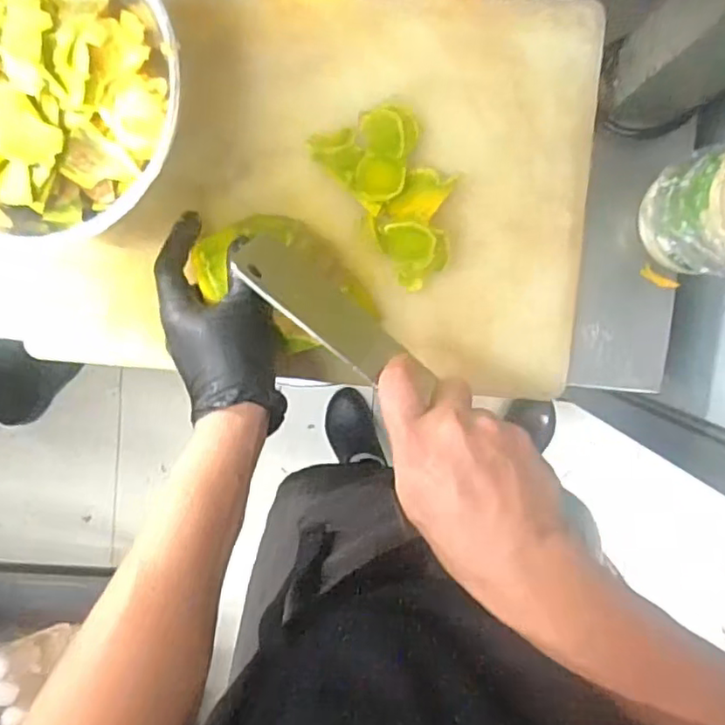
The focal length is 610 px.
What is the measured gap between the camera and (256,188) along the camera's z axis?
1.600ft

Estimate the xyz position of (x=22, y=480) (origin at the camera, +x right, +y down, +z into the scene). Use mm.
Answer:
(-965, 336, 1733)

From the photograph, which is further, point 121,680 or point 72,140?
point 72,140

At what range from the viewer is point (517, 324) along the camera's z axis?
48.1 centimetres

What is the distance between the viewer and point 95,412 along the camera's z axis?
1806mm

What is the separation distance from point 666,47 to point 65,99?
1.471 ft

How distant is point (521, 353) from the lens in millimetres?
480

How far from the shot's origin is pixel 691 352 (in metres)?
0.558

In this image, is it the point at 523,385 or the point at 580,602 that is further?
the point at 523,385

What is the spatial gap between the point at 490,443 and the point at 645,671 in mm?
139

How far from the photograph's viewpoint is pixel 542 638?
0.325 metres

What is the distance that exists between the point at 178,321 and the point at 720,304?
44.9cm

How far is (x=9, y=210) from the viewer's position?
45.7 centimetres

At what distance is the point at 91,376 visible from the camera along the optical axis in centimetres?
181.2

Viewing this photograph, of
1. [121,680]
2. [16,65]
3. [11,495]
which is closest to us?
[121,680]

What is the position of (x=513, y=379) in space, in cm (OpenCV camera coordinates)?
(11.9, 1.3, 48.2)

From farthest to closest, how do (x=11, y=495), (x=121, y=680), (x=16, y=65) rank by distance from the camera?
1. (x=11, y=495)
2. (x=16, y=65)
3. (x=121, y=680)

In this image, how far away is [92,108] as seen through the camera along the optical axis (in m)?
0.440

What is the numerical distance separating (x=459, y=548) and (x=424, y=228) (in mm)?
236

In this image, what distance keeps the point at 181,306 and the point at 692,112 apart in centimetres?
41.4

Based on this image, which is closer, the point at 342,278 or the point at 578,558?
the point at 578,558

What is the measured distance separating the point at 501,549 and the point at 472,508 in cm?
2.7

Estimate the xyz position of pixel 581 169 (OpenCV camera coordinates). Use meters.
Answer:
(0.167, -0.147, 0.466)
